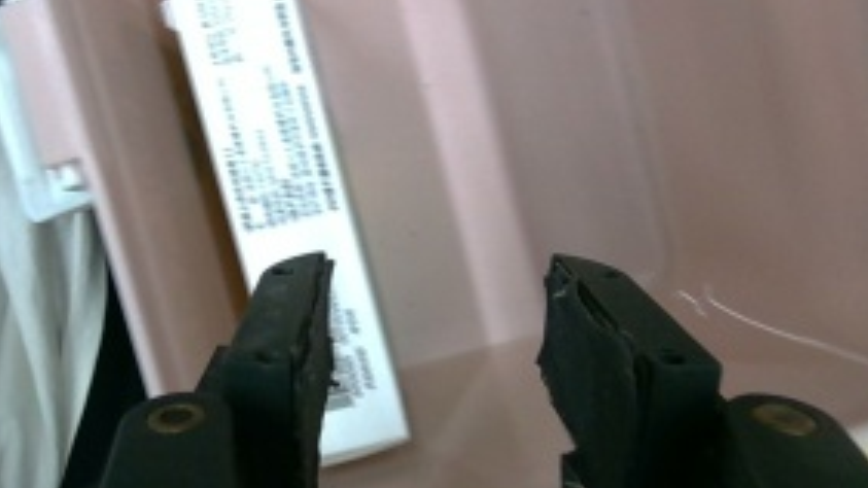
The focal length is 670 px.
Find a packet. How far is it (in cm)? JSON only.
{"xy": [267, 159], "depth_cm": 15.8}
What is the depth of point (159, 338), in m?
0.135
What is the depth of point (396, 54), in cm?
24.9
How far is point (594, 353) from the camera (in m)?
0.082
